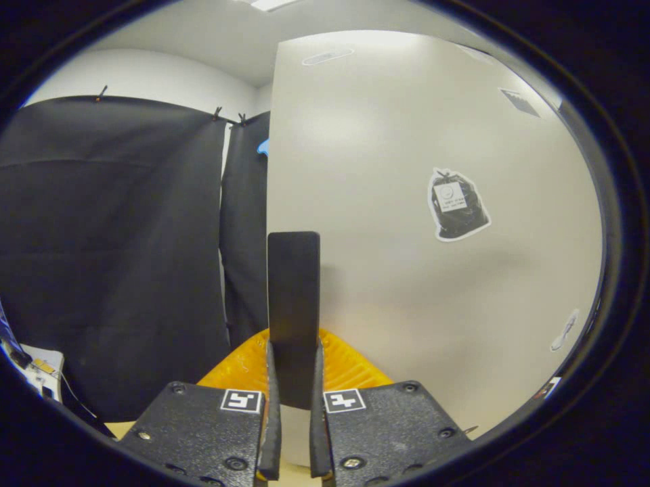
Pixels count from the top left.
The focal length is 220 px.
Measured from the camera, the point at (367, 171) is 15 cm away.
The camera's distance to the point at (376, 315) comes out to 14 cm.
The image puts the point at (133, 264) at a depth of 54 cm.
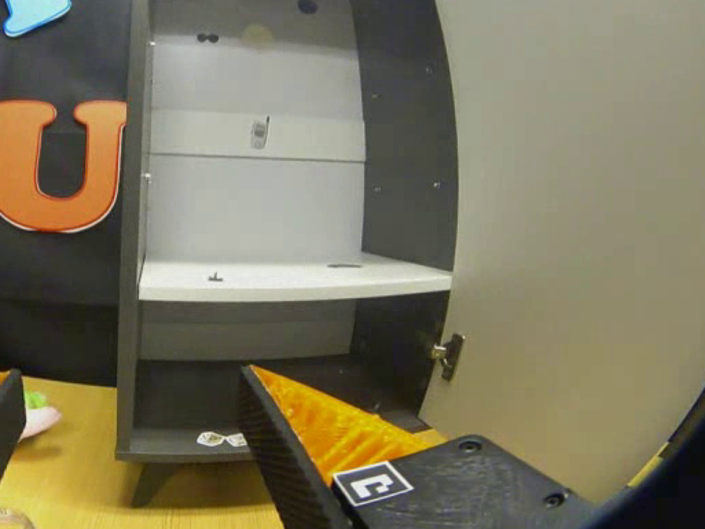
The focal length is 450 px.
Measured from the camera, the point at (0, 357) is 71 cm away.
The camera's distance to the point at (355, 79) comes out to 72 cm.
The image puts the point at (499, 202) at a depth of 44 cm.
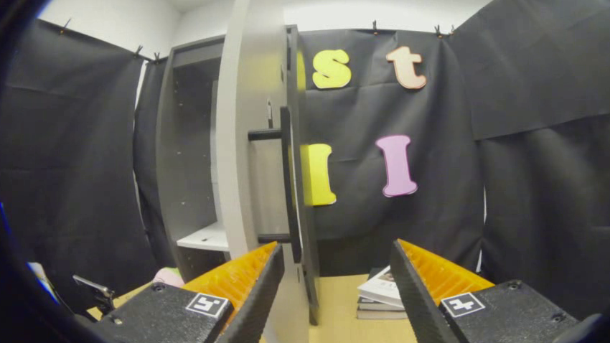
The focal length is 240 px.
Measured from the camera, the point at (246, 318) is 7 cm away.
The camera's distance to the point at (397, 132) comes out to 85 cm.
The image puts the point at (311, 156) at a depth of 88 cm.
